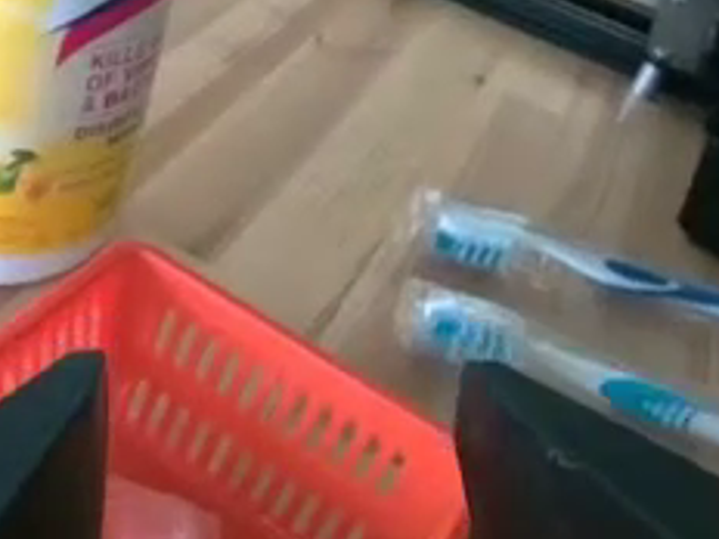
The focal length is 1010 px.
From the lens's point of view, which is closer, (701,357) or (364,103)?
(701,357)

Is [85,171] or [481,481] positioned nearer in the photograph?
[481,481]

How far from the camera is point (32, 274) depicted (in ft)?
1.037

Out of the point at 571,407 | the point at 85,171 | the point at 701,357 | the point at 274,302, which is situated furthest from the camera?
the point at 701,357

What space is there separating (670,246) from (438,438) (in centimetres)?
26.1

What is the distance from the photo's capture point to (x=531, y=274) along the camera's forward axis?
0.420 m

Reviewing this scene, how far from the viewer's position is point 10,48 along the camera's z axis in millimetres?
256

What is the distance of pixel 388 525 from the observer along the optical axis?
0.261 meters

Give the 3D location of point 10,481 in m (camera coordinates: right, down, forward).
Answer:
(-0.026, 0.016, 0.072)

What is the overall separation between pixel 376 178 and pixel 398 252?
0.051 metres

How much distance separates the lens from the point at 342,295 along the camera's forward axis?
0.371 meters

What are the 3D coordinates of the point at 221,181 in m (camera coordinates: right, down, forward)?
(-0.057, -0.036, 0.402)

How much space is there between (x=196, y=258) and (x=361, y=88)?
6.94 inches

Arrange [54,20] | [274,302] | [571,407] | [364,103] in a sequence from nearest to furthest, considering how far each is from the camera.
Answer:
[571,407] → [54,20] → [274,302] → [364,103]

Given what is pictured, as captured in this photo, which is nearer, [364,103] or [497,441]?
[497,441]

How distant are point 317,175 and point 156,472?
0.604 ft

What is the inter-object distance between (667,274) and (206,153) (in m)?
0.198

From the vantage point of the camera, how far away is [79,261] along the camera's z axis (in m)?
0.330

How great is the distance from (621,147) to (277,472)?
0.330 m

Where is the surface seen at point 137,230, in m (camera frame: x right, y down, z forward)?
(-0.082, -0.014, 0.360)

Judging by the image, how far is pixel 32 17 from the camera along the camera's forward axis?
253mm

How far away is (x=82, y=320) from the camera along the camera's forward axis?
254 mm

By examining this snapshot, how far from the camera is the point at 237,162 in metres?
0.416
